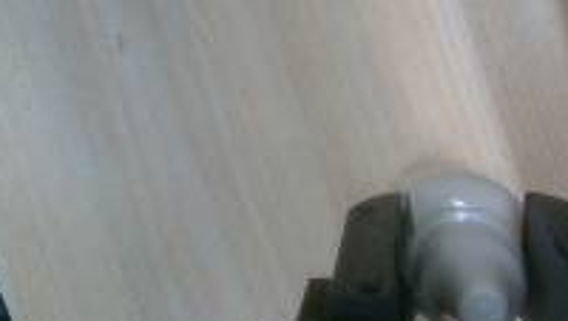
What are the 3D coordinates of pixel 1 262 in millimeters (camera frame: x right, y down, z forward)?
(-76, 29, 187)

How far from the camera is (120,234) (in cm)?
17.9

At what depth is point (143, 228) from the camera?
0.581 ft

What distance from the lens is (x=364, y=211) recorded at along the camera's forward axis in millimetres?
101

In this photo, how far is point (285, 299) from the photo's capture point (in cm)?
16.9

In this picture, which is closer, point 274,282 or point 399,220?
point 399,220

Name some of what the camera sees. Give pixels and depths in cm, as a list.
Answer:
- small white bottle (458, 251): 8.6 cm

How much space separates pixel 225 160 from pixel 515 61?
0.08 meters

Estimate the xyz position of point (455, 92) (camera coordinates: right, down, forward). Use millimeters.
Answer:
(44, -18, 155)

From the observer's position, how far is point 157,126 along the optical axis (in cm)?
17.4

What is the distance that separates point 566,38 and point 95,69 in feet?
0.40

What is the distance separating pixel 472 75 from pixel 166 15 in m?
0.08

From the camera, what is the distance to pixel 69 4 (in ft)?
0.58

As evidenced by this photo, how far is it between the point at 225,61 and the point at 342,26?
0.03m

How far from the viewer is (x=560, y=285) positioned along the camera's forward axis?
7.2 centimetres

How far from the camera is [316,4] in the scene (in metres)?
0.16

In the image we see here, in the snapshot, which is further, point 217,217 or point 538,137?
point 217,217

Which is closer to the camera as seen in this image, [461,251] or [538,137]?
[461,251]
